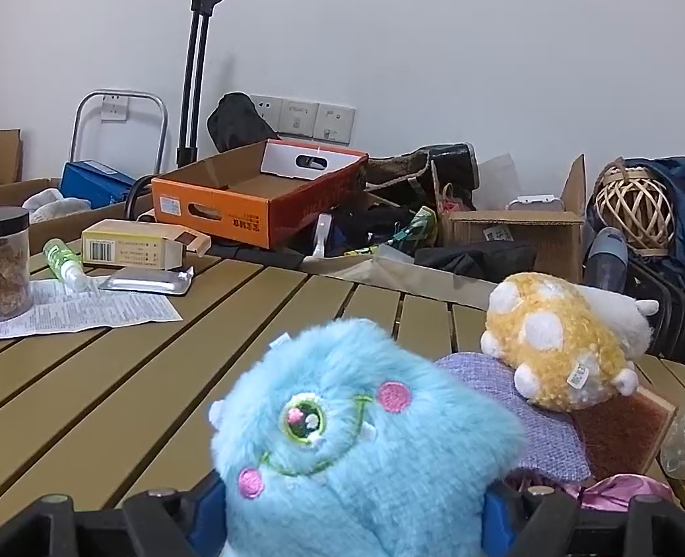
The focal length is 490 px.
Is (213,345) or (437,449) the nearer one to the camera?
(437,449)

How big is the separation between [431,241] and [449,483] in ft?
2.352

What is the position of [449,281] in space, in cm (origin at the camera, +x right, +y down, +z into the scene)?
(14.0, 0.3, 63.6)

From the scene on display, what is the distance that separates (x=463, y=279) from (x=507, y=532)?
560 mm

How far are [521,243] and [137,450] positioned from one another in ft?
1.886

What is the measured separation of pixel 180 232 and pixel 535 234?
19.97 inches

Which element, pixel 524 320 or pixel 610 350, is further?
pixel 524 320

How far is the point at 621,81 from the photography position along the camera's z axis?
99.3 centimetres

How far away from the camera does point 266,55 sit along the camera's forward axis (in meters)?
1.105

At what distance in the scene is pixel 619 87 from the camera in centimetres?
99.8

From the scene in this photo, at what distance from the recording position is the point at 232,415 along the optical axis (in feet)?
0.413

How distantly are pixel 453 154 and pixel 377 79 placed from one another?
302 mm

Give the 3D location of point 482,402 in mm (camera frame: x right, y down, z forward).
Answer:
(36, 31, 121)

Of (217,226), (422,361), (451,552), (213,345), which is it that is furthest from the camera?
(217,226)

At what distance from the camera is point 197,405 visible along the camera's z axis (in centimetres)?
31.5

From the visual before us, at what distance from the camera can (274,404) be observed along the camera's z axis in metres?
0.122

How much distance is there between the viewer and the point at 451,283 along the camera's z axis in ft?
2.084

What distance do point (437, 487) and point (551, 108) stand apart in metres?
1.135

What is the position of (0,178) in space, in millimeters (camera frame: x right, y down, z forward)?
(-1035, -345, 1226)

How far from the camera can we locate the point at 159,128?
116.7 centimetres

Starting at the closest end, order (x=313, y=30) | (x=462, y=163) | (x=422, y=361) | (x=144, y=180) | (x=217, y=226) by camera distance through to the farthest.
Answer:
(x=422, y=361)
(x=217, y=226)
(x=144, y=180)
(x=462, y=163)
(x=313, y=30)

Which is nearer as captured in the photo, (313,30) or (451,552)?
(451,552)

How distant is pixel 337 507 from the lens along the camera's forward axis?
0.109 meters
